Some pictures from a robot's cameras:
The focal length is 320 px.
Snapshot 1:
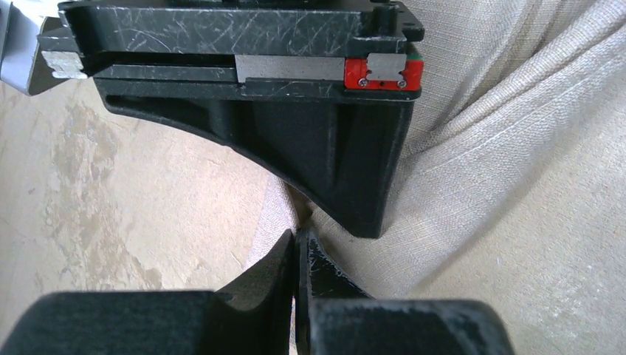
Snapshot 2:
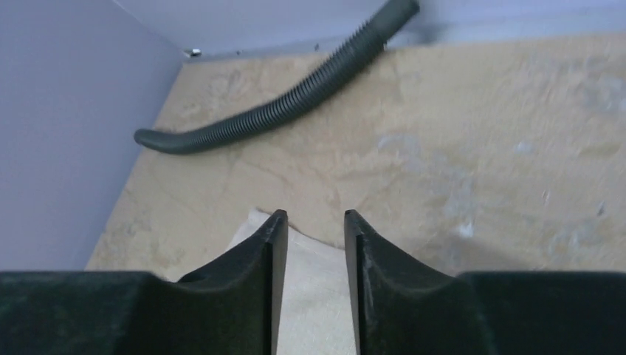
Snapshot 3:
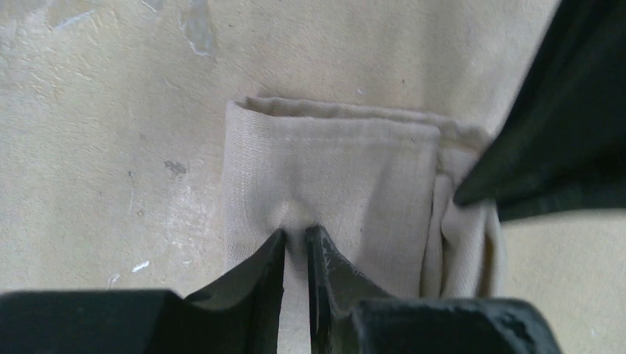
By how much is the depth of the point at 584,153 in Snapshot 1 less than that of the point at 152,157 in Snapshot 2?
30.2cm

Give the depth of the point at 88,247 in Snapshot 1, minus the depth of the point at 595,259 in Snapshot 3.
11.5cm

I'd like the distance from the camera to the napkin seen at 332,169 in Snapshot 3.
14.6cm

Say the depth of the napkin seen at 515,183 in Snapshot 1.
13.7cm

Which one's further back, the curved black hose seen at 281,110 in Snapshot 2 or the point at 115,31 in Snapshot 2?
The point at 115,31 in Snapshot 2

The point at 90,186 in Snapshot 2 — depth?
46.2cm

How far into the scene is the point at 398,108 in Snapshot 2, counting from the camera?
22.8cm

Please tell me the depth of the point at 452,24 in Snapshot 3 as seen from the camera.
13.9cm

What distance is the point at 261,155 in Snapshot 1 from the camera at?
11.9cm

